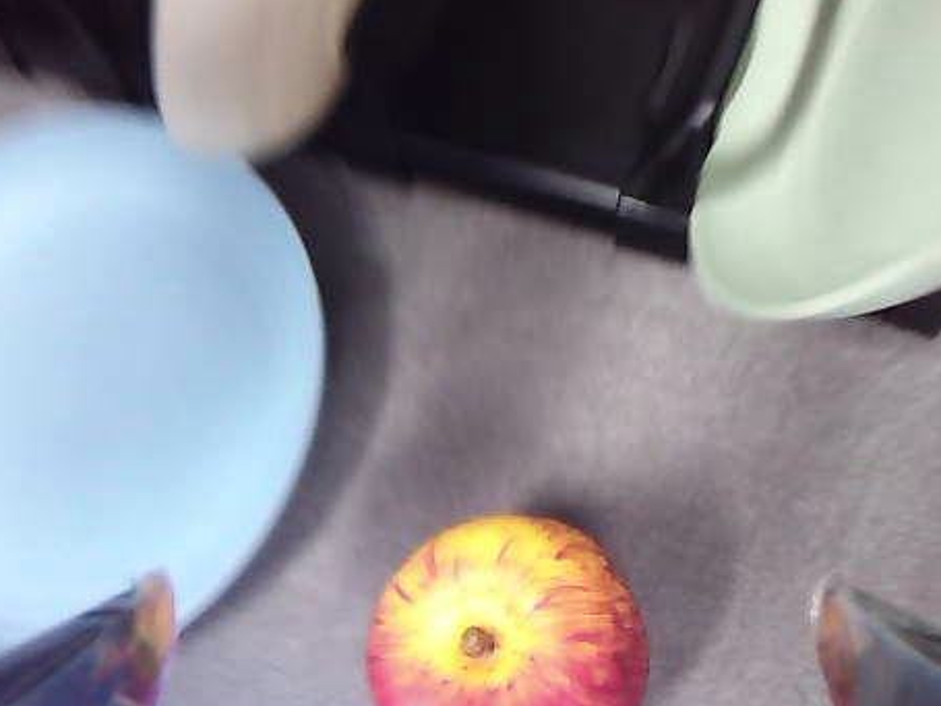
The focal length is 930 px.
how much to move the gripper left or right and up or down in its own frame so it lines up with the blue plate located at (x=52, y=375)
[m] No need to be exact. The gripper should go 0.16 metres left and 0.03 metres down.
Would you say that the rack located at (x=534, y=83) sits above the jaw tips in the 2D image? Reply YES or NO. YES.
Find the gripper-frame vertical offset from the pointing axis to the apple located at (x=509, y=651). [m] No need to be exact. The gripper's vertical error to the apple located at (x=509, y=651), expressed in its own frame, is 0.06 metres down.
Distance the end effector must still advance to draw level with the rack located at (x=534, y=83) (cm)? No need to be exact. It's 23 centimetres.
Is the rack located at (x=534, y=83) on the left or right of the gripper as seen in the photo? That's right.
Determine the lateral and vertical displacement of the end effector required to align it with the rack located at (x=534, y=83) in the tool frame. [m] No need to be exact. Aligning the claw with the rack located at (x=534, y=83) in gripper coordinates takes 0.01 metres right and 0.07 metres up.
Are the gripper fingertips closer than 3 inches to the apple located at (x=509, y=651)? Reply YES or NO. NO
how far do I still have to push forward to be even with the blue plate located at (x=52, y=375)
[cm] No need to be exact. Around 20 centimetres forward.
